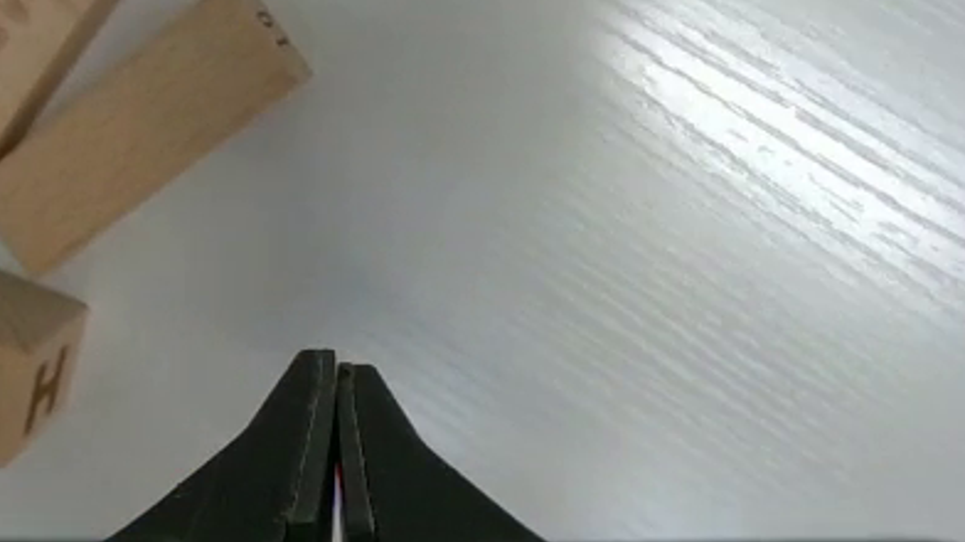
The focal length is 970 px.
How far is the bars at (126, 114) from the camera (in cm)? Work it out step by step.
Actual size ≈ 2.5 cm
Edge pixels: (98, 76), (173, 177)
Size in the image = √((173 - 98)² + (177 - 76)²) = 126 px
Distance from the camera = focal length × actual size / size in the image = 970 × 2.5 / 126 = 19.2 cm
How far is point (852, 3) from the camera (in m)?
0.179
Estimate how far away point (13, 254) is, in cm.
20.9
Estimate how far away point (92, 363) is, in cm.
22.9
